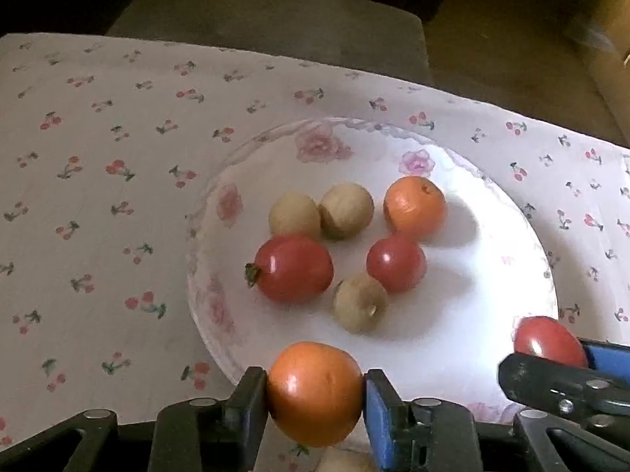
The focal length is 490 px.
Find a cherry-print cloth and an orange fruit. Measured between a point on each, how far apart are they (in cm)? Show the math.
Cherry-print cloth: at (3, 288), depth ≈ 20.1 cm
Orange fruit: at (314, 388), depth ≈ 14.0 cm
Offset in the image plane ≈ 15.4 cm
Depth offset = 20.1 − 14.0 = 6.1 cm
Distance = √(offset in the image plane² + depth offset²) = √(15.4² + 6.1²) = 16.6 cm
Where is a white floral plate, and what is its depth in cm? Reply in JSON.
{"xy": [441, 341], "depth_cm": 23.5}
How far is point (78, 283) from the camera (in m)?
0.21
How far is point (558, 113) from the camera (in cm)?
92.1
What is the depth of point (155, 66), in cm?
30.9
